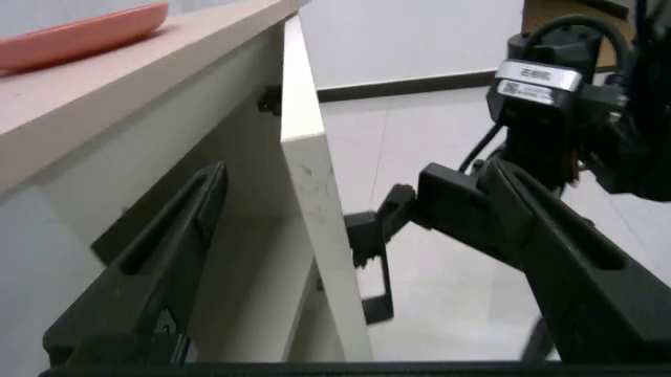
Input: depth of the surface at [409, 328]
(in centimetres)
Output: Estimated at 83.2 cm.
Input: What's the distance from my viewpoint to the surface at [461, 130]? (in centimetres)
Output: About 151.1 cm from the camera.
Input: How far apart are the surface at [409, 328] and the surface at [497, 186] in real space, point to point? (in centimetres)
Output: My estimate is 79.8 cm.
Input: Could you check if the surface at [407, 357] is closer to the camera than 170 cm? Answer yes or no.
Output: Yes
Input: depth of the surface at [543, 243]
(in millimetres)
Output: Looks like 93 mm.
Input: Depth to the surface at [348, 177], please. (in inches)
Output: 54.4 in from the camera.
